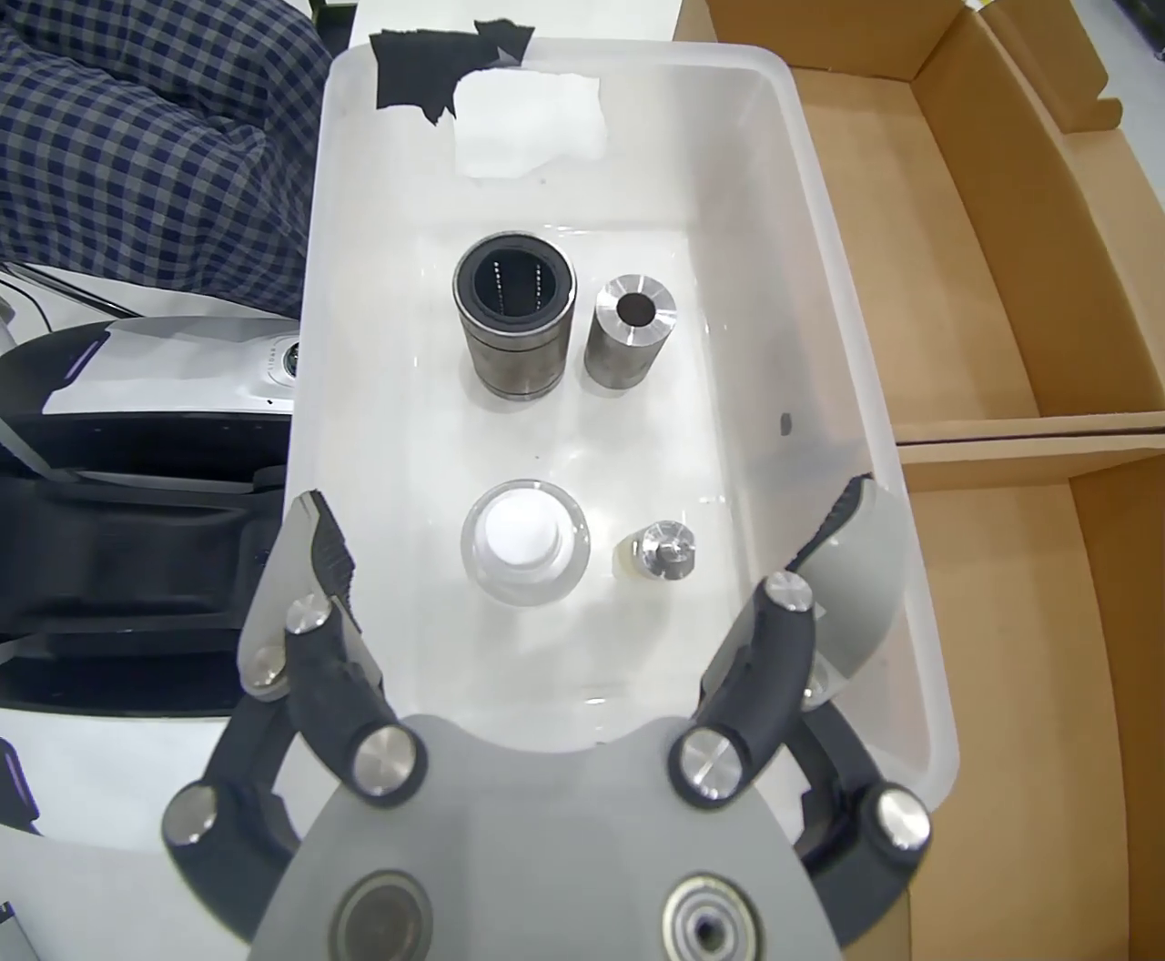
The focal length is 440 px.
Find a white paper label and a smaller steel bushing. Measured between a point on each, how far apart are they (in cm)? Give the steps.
White paper label: at (526, 122), depth ≈ 20.3 cm
Smaller steel bushing: at (630, 334), depth ≈ 19.8 cm
Gap across the image ≈ 11.6 cm
Depth gap = 20.3 - 19.8 = 0.5 cm
Total distance = sqrt(gap across the image^2 + depth gap^2) = sqrt(11.6^2 + 0.5^2) = 11.6 cm
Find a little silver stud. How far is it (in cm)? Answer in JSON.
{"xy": [666, 551], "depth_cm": 17.7}
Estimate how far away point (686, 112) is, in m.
0.20
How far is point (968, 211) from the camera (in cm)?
28.8
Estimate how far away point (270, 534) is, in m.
0.53
